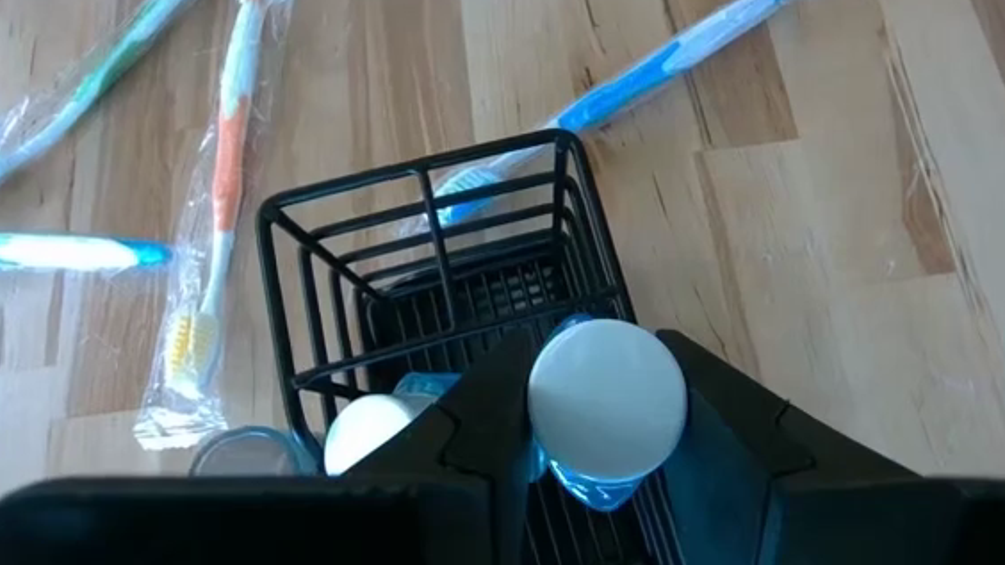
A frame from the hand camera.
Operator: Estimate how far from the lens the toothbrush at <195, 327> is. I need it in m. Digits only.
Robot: 0.213
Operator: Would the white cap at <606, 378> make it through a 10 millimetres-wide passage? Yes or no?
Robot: no
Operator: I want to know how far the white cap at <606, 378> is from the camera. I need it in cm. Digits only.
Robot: 8.0
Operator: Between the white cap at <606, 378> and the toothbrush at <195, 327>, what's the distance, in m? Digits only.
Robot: 0.191
